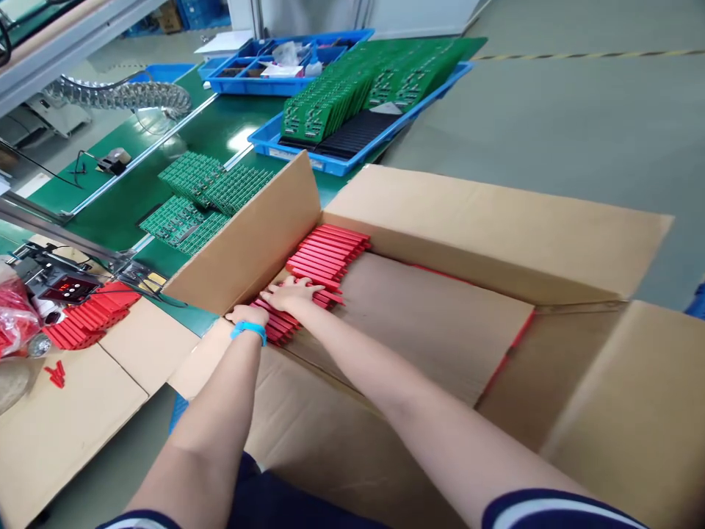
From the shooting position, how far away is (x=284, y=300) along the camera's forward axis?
43.8cm

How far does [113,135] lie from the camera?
30.64 inches

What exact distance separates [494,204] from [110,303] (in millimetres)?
917

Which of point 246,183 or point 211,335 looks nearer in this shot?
point 211,335

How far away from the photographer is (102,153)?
0.723 m

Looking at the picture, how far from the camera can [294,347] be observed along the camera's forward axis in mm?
533

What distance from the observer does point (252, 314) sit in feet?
1.280

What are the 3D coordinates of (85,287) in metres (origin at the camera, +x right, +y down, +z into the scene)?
(-0.674, 0.095, 0.380)

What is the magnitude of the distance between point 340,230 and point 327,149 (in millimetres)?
386

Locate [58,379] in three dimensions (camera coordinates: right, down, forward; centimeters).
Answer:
(-68.1, 41.4, 31.8)

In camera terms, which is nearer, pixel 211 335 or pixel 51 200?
pixel 211 335

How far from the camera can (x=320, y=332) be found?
0.386 meters

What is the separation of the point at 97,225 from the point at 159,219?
631 mm

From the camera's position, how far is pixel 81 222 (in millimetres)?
567

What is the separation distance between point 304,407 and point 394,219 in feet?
1.642

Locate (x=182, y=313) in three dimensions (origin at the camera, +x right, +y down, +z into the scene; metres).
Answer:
(-0.409, 0.185, 0.506)

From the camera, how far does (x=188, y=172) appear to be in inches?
20.87

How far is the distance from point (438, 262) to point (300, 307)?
0.332 meters

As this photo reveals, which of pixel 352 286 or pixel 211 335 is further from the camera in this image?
pixel 352 286

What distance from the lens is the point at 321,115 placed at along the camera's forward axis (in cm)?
68.4

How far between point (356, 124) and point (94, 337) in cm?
113.5
